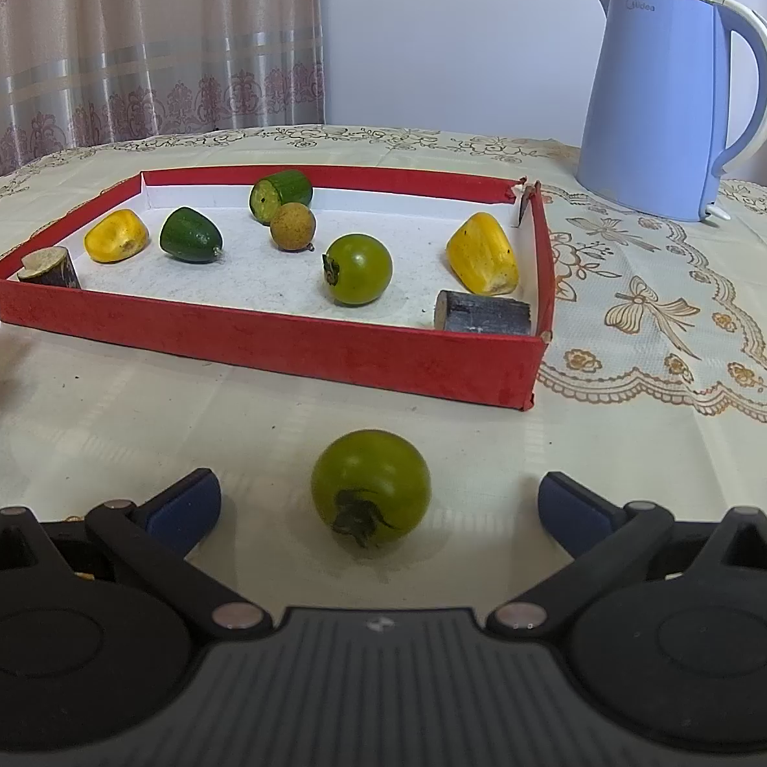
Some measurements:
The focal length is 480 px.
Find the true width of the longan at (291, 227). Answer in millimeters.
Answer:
28
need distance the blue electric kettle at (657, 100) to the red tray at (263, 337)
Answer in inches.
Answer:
15.7
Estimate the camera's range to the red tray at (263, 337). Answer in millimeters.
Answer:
188
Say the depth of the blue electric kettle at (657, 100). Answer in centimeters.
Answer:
33.6
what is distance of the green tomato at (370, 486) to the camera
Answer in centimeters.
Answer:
12.5
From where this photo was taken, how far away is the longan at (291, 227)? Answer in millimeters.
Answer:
276
